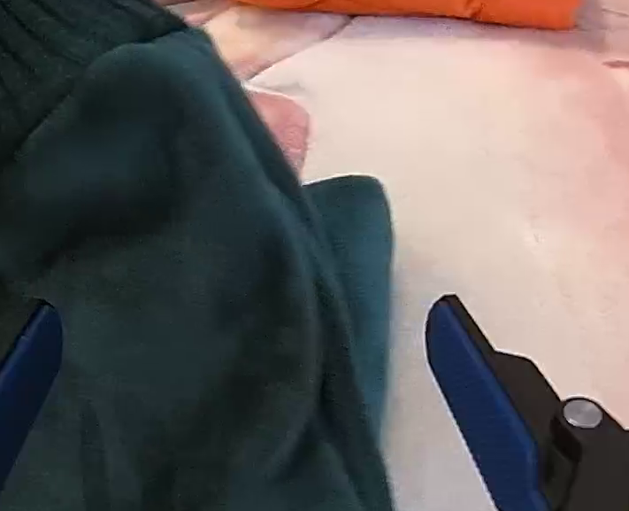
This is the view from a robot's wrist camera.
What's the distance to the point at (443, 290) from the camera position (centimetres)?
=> Roughly 19.7cm
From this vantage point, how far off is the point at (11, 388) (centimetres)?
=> Roughly 8.7cm
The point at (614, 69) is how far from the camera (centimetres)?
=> Roughly 24.9cm
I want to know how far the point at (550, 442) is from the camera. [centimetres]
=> Roughly 7.9cm
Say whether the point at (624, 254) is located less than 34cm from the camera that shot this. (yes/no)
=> Yes
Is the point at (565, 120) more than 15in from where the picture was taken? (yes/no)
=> No
